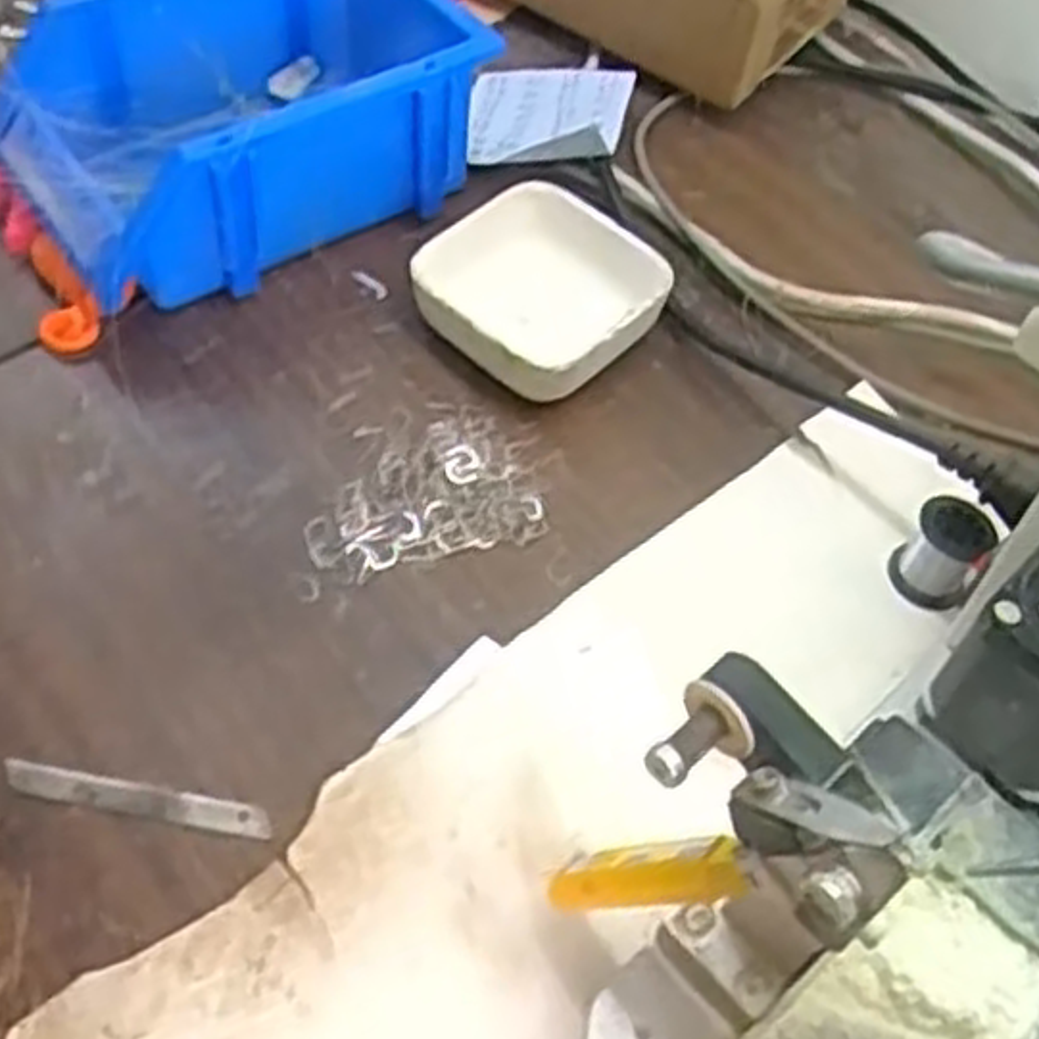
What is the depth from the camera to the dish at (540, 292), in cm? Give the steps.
Edges: (453, 223), (619, 358)
True size parallel to the image plane ≈ 8.7 cm
Size in the image = √((619 - 453)² + (358 - 223)²) = 214 px
Focal length ≈ 1320 px
Distance from the camera = focal length · true size / size in the image = 1320 · 8.7 / 214 = 53.7 cm
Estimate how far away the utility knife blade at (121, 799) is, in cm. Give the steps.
Edges: (4, 774), (272, 827)
True size parallel to the image plane ≈ 8.2 cm
Size in the image = √((272 - 4)² + (827 - 774)²) = 273 px
Distance from the camera = focal length · true size / size in the image = 1320 · 8.2 / 273 = 39.6 cm
